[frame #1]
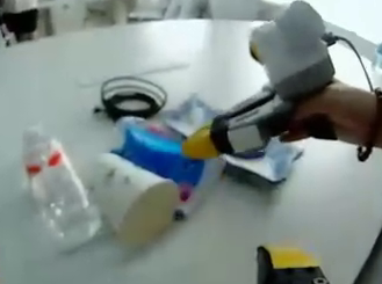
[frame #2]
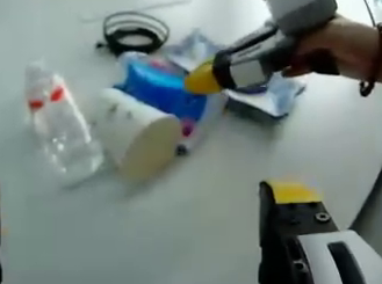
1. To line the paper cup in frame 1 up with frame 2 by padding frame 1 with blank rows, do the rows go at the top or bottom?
Bottom.
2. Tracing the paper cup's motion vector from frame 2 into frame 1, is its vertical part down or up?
Down.
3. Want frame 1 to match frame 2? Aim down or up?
Down.
